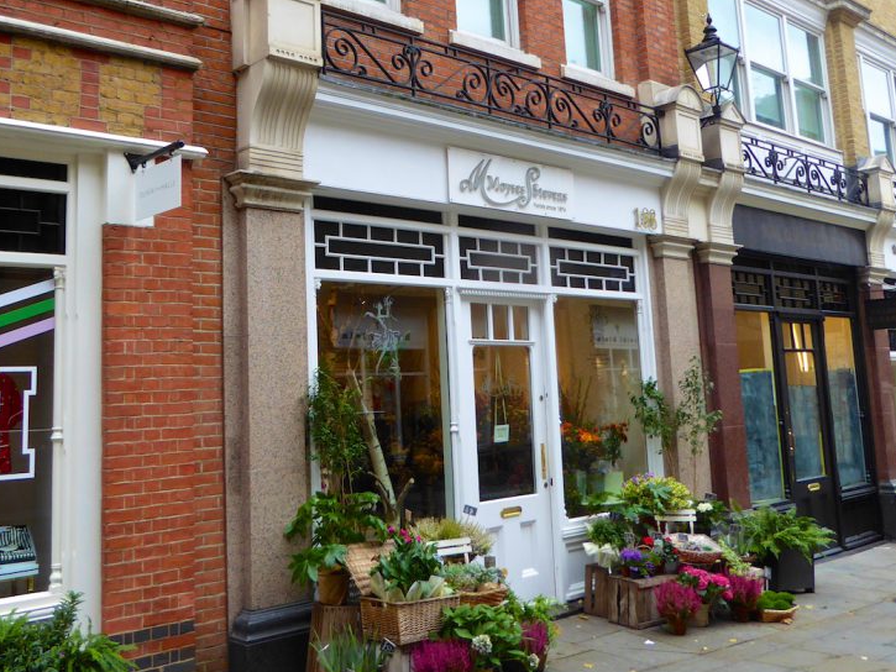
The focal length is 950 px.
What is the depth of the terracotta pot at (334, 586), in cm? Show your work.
Endpoints: (333, 567), (332, 605)
Real size ≈ 25.8 cm
Apparent size = sqrt((333 - 332)^2 + (605 - 567)^2) = 38 px
Depth = focal length * real size / apparent size = 950 * 25.8 / 38 = 645.0 cm
